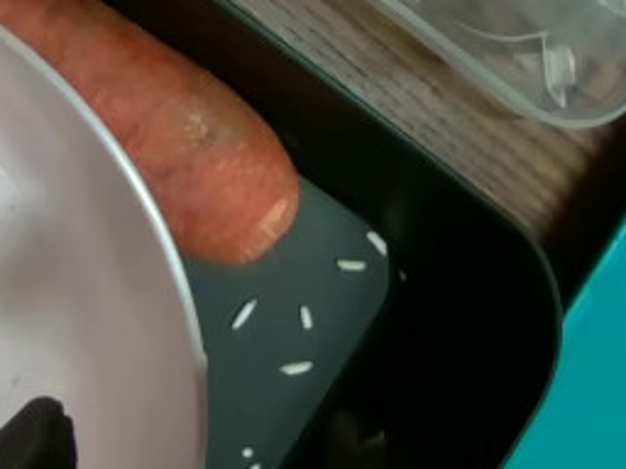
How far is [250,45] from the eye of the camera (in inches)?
4.60

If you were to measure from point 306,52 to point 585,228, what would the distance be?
8.1 cm

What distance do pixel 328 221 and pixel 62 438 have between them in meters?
0.089

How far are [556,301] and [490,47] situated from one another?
5.8 centimetres

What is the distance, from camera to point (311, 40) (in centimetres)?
16.1

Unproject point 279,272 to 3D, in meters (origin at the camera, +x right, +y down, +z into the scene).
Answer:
(-0.007, 0.008, 0.167)

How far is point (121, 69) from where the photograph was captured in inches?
4.78

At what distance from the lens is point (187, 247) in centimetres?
13.3

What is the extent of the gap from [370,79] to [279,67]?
5.2 cm

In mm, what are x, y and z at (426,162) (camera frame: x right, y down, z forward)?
(17, -12, 128)

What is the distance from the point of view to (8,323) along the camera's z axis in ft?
0.421

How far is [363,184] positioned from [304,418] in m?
0.055

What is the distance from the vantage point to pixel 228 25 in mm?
114

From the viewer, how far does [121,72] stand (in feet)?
0.398

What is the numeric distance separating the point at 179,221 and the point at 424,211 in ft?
0.153

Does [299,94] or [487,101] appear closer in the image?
[299,94]

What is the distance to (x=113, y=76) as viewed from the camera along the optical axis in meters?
0.121

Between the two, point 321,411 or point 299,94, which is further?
point 321,411

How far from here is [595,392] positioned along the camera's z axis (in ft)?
0.670

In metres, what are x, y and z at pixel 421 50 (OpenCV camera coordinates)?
(0.023, -0.040, 0.171)
